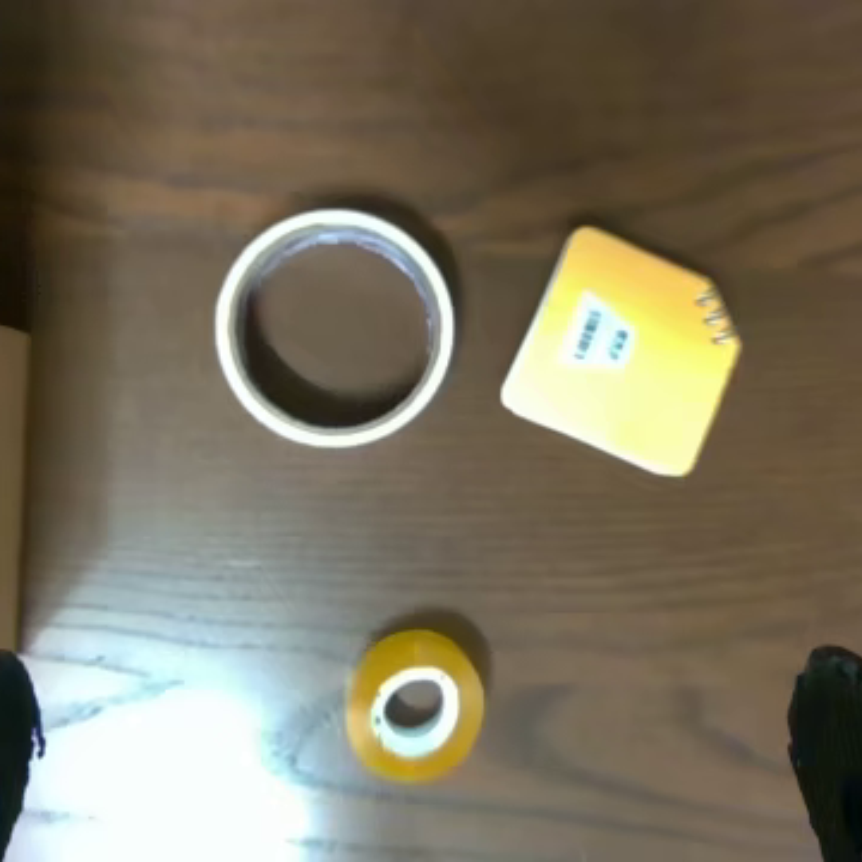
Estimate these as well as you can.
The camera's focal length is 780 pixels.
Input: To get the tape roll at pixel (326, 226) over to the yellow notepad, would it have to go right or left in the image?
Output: right
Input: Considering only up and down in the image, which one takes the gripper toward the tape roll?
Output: up
